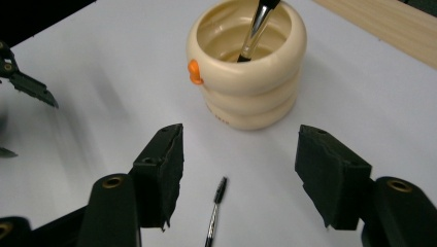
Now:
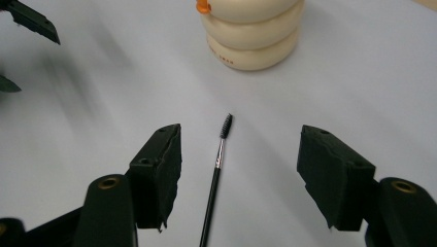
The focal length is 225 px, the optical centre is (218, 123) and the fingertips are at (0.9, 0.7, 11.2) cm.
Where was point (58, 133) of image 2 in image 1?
[54, 180]
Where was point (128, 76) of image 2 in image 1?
[125, 126]
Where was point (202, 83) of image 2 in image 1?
[199, 140]
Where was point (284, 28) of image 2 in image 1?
[281, 96]
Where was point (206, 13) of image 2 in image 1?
[200, 84]
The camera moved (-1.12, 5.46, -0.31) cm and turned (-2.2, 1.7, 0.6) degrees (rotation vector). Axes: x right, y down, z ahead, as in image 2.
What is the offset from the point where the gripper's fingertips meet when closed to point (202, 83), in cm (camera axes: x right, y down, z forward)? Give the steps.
Match in image 1: (199, 140)
Lens distortion: small
Corrected for the turn = (199, 140) rotated by (2.2, -1.7, -0.6) degrees = (192, 132)
Disparity in y = 132 - 83 = 49 px
Pixels from centre = 132 - 123 = 9 px
Depth = (focal length · move down - pixels from centre · move ahead) / disparity = (225 · 5.46 - 9 · (-0.31)) / 49 = (1228.5 - (-2.79)) / 49 = 1231.29 / 49 = 25.1 cm
Right of the camera = (x - centre x) · depth / focal length = (202 - 218) · 25.1 / 225 = -1.8 cm
Down from the camera = (y - centre y) · depth / focal length = (83 - 123) · 25.1 / 225 = -4.5 cm
Offset = (right, down, depth) - fingertips = (-1.8, -4.5, 25.1) - (0.9, 0.7, 11.2) = (-2.7, -5.2, 13.9) cm
Between the fingers? no
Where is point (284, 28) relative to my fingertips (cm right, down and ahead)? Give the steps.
Match in image 1: (281, 96)
Lens distortion: small
Corrected for the turn = (281, 96) rotated by (2.2, -1.7, -0.6) degrees = (274, 87)
Disparity in y = 87 - 28 = 59 px
Pixels from centre = 87 - 123 = -36 px
Depth = (focal length · move down - pixels from centre · move ahead) / disparity = (225 · 5.46 - (-36) · (-0.31)) / 59 = (1228.5 - 11.16) / 59 = 1217.34 / 59 = 20.6 cm
Right of the camera = (x - centre x) · depth / focal length = (284 - 218) · 20.6 / 225 = 6.0 cm
Down from the camera = (y - centre y) · depth / focal length = (28 - 123) · 20.6 / 225 = -8.7 cm
Offset = (right, down, depth) - fingertips = (6.0, -8.7, 20.6) - (0.9, 0.7, 11.2) = (5.1, -9.4, 9.4) cm
Between the fingers? no
